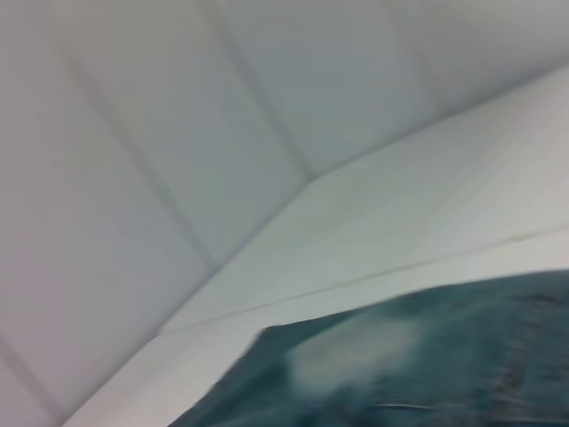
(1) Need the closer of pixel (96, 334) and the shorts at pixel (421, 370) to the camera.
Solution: the shorts at pixel (421, 370)
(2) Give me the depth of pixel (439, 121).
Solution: 1.155 m
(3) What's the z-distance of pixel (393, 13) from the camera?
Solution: 1.098 m
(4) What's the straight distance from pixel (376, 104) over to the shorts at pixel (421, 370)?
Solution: 0.884 m
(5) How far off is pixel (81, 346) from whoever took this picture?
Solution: 0.950 m
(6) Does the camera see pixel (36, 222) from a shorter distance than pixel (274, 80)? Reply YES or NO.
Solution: YES
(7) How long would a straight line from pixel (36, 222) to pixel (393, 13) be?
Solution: 0.772 m
